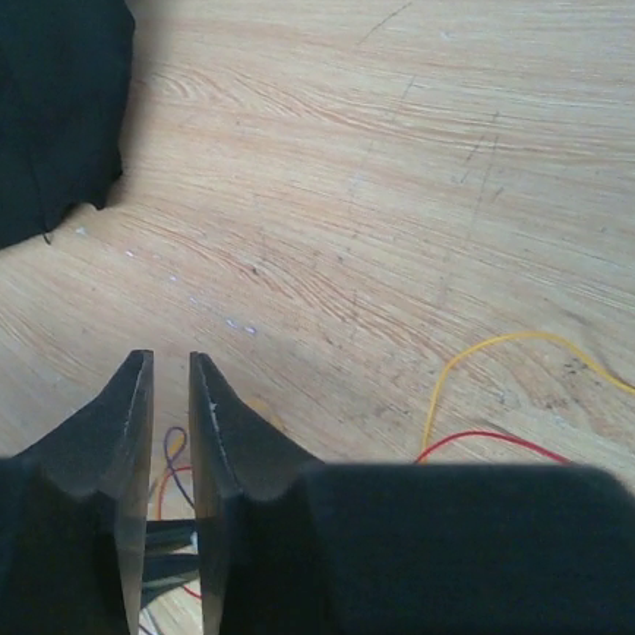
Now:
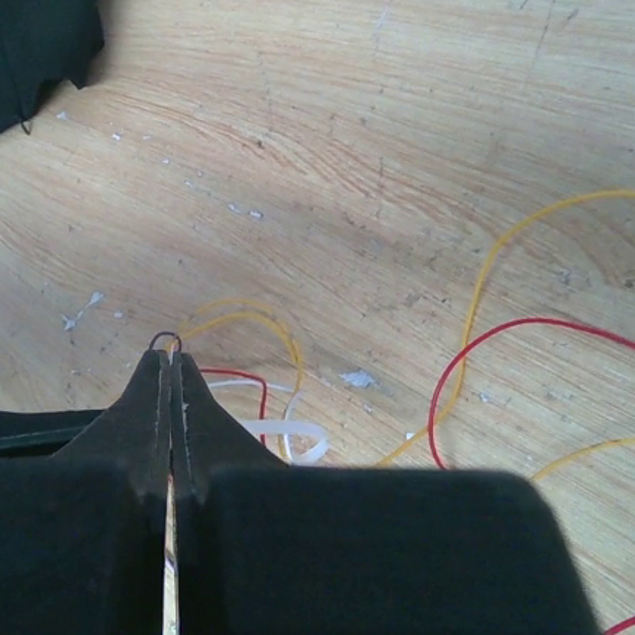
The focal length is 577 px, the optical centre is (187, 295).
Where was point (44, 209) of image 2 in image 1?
[60, 312]
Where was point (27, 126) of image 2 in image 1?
[48, 237]
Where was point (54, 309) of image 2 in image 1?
[65, 402]
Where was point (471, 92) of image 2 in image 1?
[425, 243]
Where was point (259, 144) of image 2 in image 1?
[254, 270]
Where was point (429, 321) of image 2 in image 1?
[394, 429]
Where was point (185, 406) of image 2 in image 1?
on the gripper
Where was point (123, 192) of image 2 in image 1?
[134, 302]
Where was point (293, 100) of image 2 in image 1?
[283, 236]
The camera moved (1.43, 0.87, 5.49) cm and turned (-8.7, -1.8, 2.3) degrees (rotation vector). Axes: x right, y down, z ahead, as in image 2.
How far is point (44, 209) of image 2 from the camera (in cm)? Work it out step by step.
Match in image 1: (60, 312)
Lens distortion: small
Without the rotation = (60, 312) rotated by (8.7, 1.8, -2.3) degrees = (77, 229)
Disparity in x = 77 - 44 = 33 px
Pixels from centre = 77 - 187 = -110 px
Depth = (focal length * move right - pixels from centre * move ahead) / disparity = (577 * 1.43 - (-110) * 5.49) / 33 = (825.11 - (-603.9)) / 33 = 1429.01 / 33 = 43.3 cm
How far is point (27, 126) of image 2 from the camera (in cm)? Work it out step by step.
Match in image 1: (48, 237)
Lens distortion: small
Without the rotation = (48, 237) rotated by (8.7, 1.8, -2.3) degrees = (60, 153)
Disparity in x = 60 - 27 = 33 px
Pixels from centre = 60 - 187 = -127 px
Depth = (focal length * move right - pixels from centre * move ahead) / disparity = (577 * 1.43 - (-127) * 5.49) / 33 = (825.11 - (-697.23)) / 33 = 1522.34 / 33 = 46.1 cm
